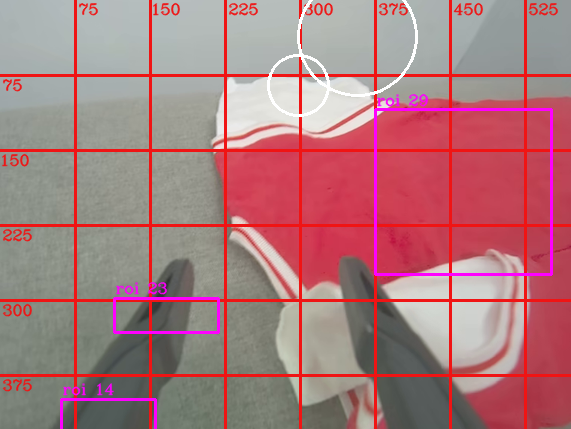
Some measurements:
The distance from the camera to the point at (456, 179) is 29 centimetres.
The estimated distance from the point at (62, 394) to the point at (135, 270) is 6 centimetres.
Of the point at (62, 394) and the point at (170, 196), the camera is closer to the point at (62, 394).
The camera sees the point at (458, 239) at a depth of 25 centimetres.
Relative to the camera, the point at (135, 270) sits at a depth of 20 centimetres.
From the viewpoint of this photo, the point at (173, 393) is 16 centimetres away.
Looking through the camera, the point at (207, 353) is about 18 centimetres away.
